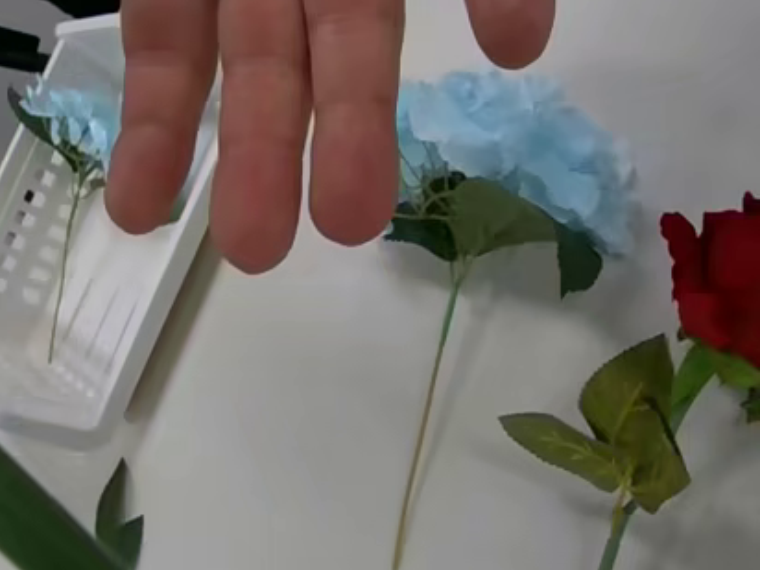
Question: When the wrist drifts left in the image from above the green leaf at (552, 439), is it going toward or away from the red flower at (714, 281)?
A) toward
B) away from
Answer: B

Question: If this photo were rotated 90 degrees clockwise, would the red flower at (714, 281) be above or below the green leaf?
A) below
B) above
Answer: A

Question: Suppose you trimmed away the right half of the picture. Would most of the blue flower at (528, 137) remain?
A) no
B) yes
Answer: A

